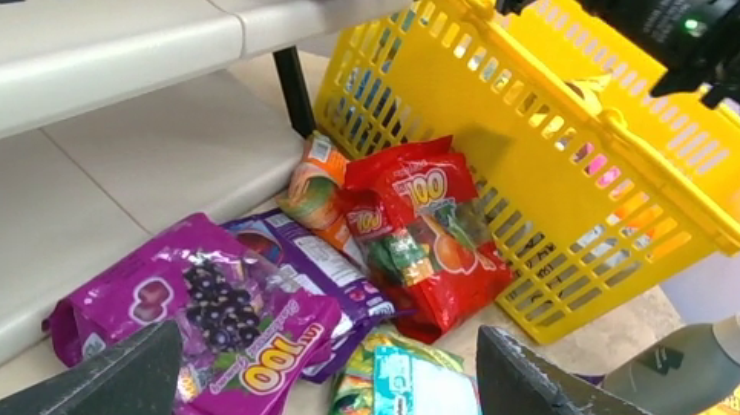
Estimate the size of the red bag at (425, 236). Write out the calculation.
True span ≈ 17.1 cm
Edge pixels: (388, 148), (461, 320)
Apparent span = sqrt((461 - 388)^2 + (320 - 148)^2) = 187 px
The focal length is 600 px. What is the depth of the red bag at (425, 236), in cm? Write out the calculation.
Depth = focal length * true span / apparent span = 600 * 17.1 / 187 = 54.9 cm
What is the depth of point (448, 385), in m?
0.481
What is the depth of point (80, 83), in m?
0.251
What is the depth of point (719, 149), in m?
0.704
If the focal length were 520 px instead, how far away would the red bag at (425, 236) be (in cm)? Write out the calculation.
Depth = focal length * true span / apparent span = 520 * 17.1 / 187 = 47.6 cm
